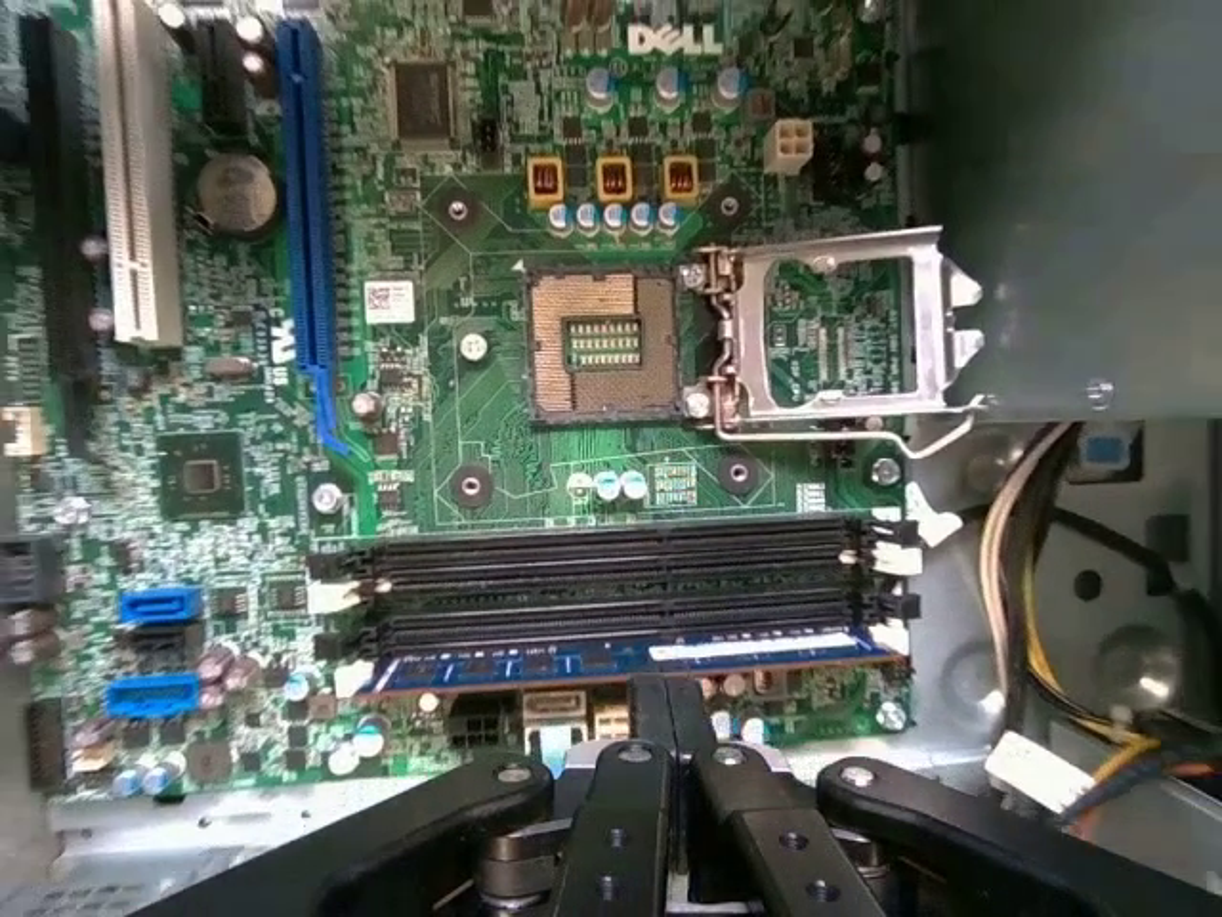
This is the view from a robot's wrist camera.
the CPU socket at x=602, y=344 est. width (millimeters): 40
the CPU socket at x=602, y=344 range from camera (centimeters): 20.8
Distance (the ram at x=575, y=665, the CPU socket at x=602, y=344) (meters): 0.086
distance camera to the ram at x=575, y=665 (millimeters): 195
